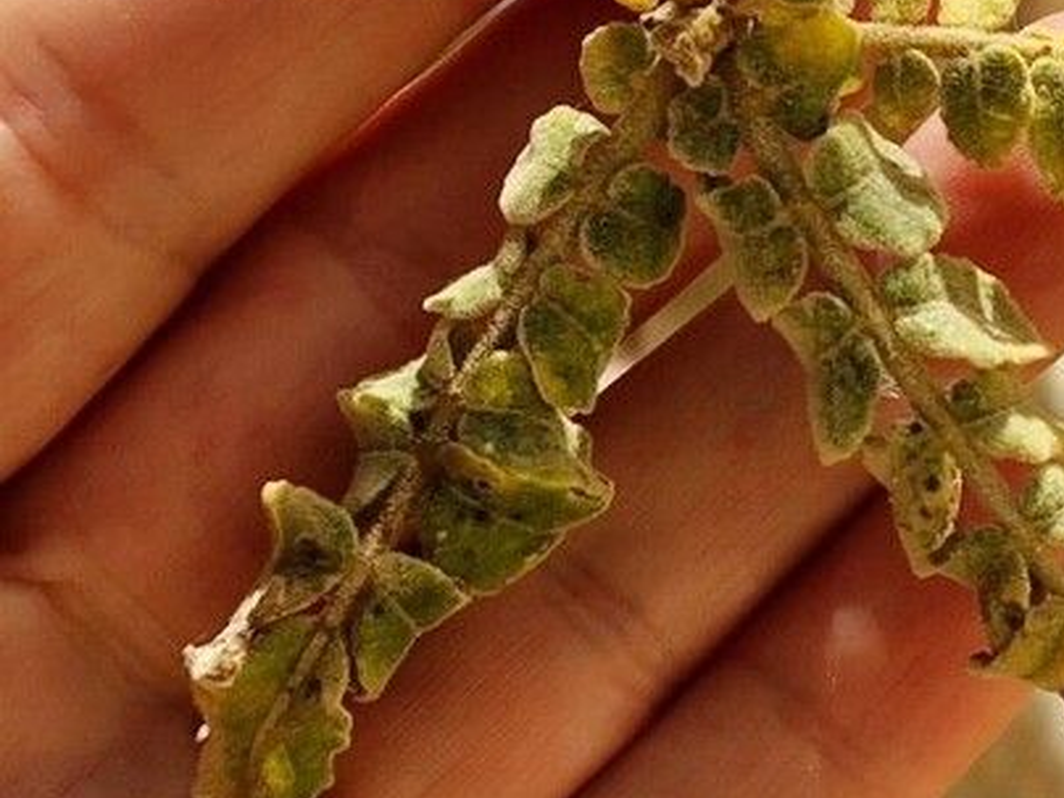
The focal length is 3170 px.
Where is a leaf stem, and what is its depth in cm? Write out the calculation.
Location: (886, 333)
Edges: (728, 75), (1060, 591)
Size in the image = sqrt((1060 - 728)^2 + (591 - 75)^2) = 614 px
True size: about 2.9 cm
Distance from the camera = focal length * true size / size in the image = 3170 * 2.9 / 614 = 15.0 cm
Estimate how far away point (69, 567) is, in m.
0.170
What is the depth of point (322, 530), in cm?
15.0
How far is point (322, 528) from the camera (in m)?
0.150
